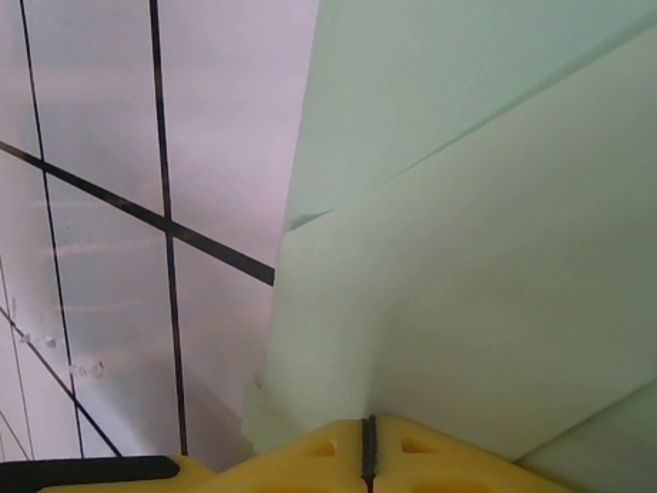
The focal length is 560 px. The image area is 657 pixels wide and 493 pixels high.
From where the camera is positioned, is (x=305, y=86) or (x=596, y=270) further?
(x=305, y=86)

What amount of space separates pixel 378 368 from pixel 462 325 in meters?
0.020

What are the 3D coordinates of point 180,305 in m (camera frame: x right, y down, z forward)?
(-0.038, 0.015, 0.146)

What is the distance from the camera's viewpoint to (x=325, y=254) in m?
0.096

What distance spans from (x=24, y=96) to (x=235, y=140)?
14.4 centimetres

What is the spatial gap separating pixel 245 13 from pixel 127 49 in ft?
0.173

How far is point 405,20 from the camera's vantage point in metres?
0.075

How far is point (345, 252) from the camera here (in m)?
0.092

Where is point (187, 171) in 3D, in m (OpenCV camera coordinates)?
(-0.032, -0.017, 0.129)

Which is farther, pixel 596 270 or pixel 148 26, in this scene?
pixel 148 26

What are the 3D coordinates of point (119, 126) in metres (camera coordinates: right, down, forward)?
(-0.056, -0.032, 0.153)

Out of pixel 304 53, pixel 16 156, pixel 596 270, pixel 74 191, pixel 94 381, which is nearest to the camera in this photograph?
pixel 596 270

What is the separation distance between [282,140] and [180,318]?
0.222 feet

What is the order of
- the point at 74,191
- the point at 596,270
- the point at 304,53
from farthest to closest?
the point at 74,191
the point at 304,53
the point at 596,270

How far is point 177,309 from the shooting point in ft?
0.485

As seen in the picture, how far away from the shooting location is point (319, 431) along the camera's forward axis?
0.279 ft

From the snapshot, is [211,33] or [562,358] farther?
[211,33]

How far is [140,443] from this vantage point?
0.628 ft

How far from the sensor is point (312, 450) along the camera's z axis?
7.9 cm

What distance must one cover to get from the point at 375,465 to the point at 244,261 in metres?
0.057

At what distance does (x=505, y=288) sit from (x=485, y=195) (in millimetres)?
12

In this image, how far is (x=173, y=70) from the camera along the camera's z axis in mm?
125

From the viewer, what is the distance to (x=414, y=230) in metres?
0.080
